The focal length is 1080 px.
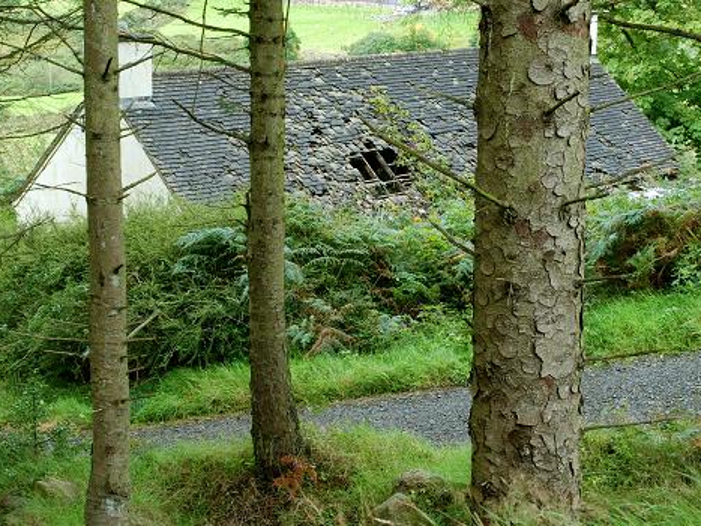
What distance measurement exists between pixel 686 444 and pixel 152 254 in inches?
415

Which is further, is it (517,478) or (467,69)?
(467,69)

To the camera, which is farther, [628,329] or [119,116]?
[628,329]

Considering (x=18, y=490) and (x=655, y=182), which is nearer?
(x=18, y=490)

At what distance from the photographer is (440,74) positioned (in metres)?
25.1

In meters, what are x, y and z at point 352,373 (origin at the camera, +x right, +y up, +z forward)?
(0.02, -1.30, 12.67)

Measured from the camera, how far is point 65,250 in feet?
54.8

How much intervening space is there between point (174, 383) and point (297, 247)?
336cm

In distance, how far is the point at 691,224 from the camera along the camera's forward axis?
15610 millimetres

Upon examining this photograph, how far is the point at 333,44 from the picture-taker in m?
50.0

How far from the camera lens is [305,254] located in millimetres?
15778

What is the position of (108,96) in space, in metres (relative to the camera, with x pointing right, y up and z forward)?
(-1.22, 0.83, 5.42)

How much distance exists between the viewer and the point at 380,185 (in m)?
20.6

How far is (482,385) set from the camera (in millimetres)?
4385

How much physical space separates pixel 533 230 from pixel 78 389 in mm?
11318

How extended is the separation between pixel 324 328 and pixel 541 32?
411 inches

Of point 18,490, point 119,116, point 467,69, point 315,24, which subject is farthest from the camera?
point 315,24

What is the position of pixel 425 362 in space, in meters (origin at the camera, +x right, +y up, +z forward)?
(0.90, -1.20, 12.93)

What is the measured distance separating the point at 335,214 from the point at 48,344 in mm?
5128

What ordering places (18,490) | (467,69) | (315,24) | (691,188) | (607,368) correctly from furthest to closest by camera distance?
(315,24) > (467,69) > (691,188) > (607,368) > (18,490)

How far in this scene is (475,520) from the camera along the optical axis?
460cm

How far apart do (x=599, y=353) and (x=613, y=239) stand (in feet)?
10.9

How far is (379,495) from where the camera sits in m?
7.33
